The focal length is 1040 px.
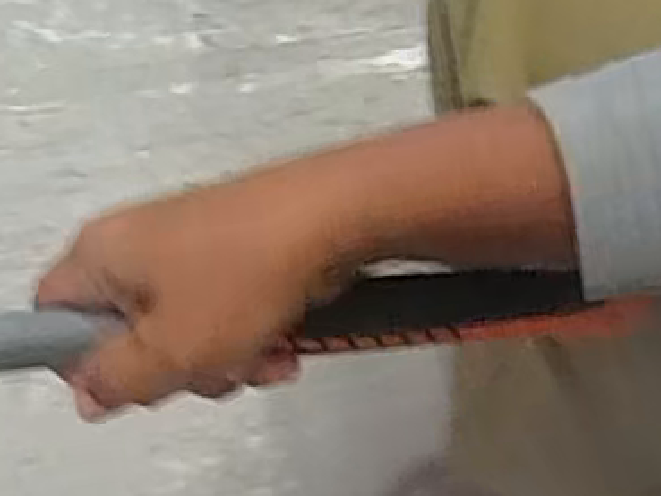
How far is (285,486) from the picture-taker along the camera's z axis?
0.691 m

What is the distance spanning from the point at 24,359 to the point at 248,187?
0.104 m

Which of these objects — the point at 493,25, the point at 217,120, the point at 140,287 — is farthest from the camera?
the point at 217,120

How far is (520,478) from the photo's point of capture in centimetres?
59.6

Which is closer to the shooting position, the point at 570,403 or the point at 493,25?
the point at 493,25

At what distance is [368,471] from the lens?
2.284 feet

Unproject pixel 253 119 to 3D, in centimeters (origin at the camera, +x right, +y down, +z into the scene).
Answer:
(-6.6, -11.1, 88.5)

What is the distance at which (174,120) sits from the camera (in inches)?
34.20

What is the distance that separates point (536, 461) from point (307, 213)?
0.950 ft

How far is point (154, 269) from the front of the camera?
13.68 inches

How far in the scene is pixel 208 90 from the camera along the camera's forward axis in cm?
90.1

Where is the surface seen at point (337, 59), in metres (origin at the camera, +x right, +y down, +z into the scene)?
(0.007, -0.172, 0.942)

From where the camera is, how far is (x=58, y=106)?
0.869 meters

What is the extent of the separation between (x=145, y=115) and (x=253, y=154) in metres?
0.100

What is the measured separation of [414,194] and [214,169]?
50.7 cm

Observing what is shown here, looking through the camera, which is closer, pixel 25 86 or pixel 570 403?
pixel 570 403

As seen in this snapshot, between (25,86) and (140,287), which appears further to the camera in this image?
(25,86)

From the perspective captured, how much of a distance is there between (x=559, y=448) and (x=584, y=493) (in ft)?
0.081

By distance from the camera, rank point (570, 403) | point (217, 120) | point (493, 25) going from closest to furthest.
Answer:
point (493, 25)
point (570, 403)
point (217, 120)

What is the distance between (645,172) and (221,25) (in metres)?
0.654

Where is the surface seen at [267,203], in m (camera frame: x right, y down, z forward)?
(-0.021, -0.015, 0.351)

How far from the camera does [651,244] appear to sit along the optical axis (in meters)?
0.364

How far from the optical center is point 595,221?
1.194ft
